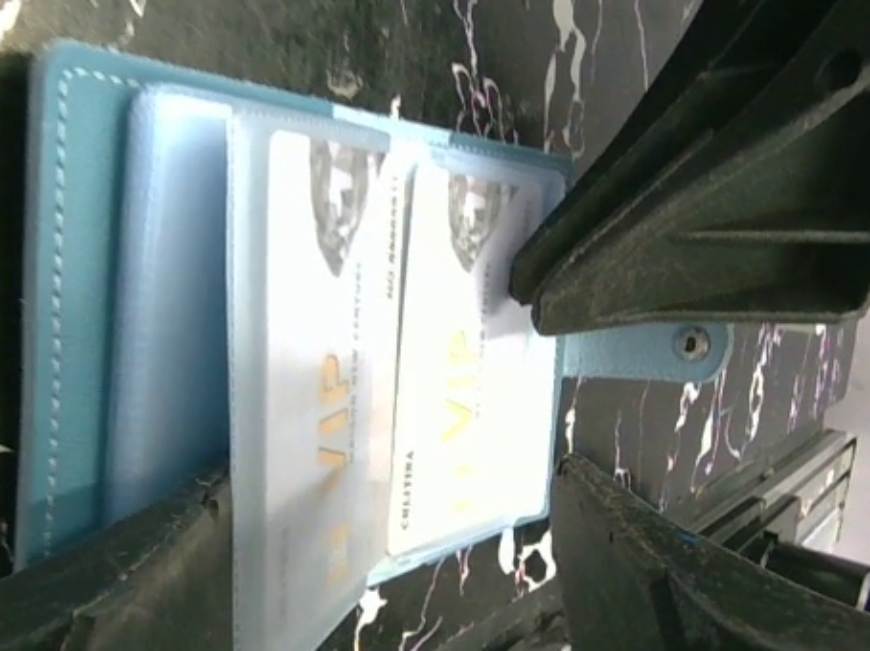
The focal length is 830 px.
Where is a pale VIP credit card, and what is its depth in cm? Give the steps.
Location: (474, 431)
Edge pixels: (466, 535), (489, 165)
Apparent size = sqrt((489 - 466)^2 + (535 - 165)^2) = 371 px
Actual size ≈ 9.1 cm
Distance from the camera = focal length * actual size / apparent size = 830 * 9.1 / 371 = 20.4 cm
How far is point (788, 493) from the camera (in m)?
0.554
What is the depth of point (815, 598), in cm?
8.3
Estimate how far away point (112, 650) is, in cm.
7.6
